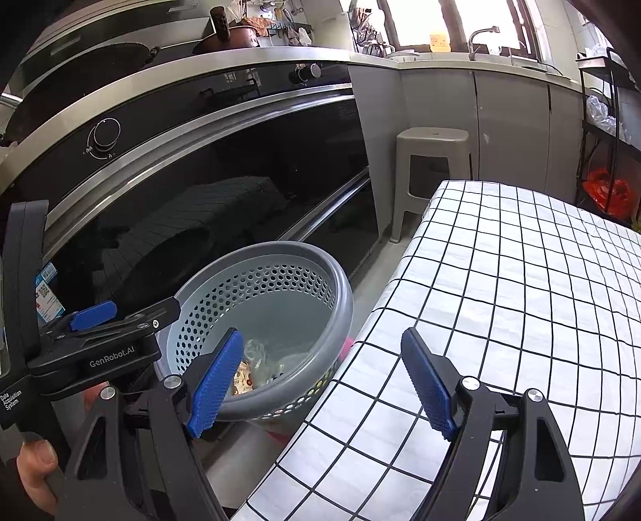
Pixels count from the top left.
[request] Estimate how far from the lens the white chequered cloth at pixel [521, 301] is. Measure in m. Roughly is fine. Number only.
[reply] 0.20
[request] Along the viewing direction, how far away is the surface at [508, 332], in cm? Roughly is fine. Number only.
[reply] 19
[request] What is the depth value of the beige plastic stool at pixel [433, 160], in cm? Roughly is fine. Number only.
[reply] 74
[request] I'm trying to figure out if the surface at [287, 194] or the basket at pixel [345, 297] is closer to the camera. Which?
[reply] basket at pixel [345, 297]
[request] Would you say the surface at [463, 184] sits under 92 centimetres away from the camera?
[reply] yes
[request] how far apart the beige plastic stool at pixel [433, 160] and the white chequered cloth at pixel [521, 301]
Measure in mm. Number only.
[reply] 708
